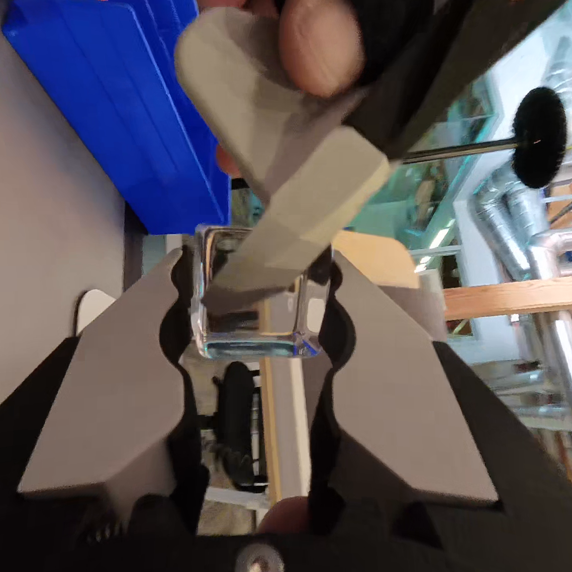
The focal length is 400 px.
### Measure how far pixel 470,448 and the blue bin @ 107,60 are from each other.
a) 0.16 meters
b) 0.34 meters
b

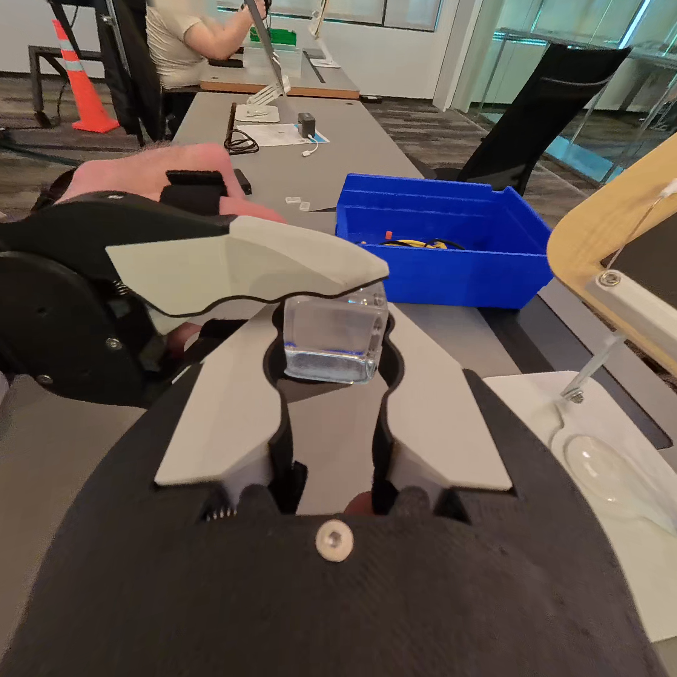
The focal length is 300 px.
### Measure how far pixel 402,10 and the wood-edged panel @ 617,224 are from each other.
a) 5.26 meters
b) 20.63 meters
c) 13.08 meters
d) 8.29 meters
a

